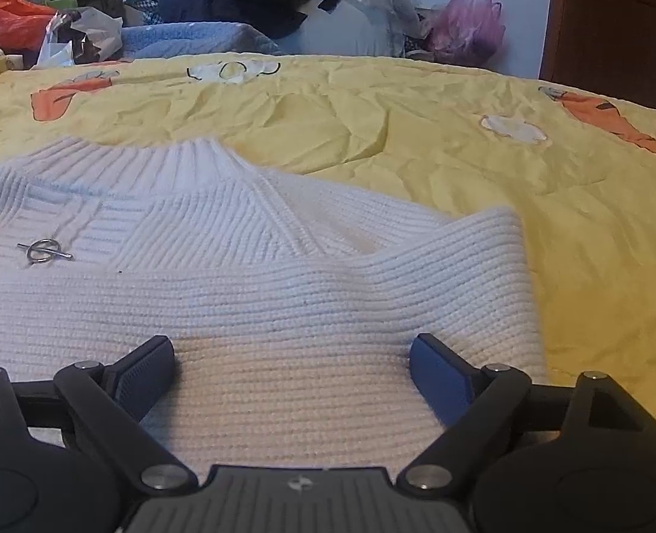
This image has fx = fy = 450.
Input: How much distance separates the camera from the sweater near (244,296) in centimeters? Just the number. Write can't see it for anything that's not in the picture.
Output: 15.9
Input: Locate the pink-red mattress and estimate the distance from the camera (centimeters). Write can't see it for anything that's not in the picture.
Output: can't see it
